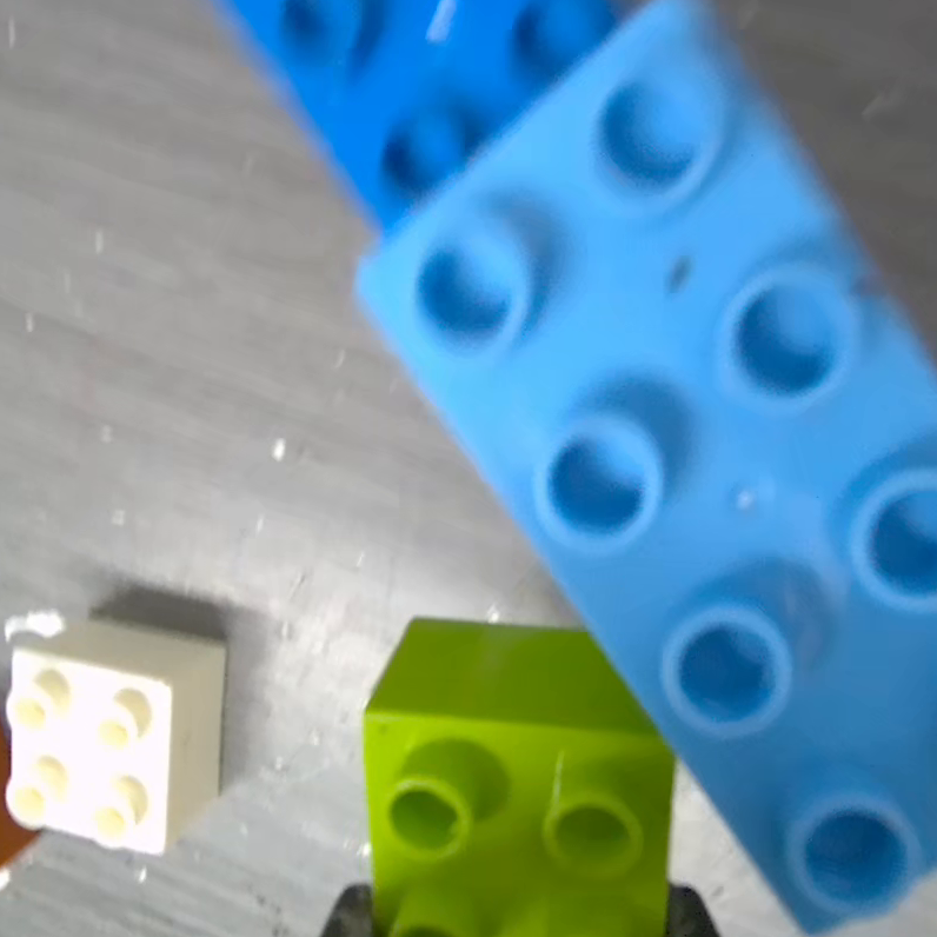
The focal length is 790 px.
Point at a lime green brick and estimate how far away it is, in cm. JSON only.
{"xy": [520, 763], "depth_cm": 7.4}
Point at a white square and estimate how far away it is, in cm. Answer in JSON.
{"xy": [120, 695], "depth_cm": 14.0}
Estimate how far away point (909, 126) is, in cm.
12.3
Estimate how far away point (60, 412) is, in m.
0.155
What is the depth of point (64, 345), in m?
0.152
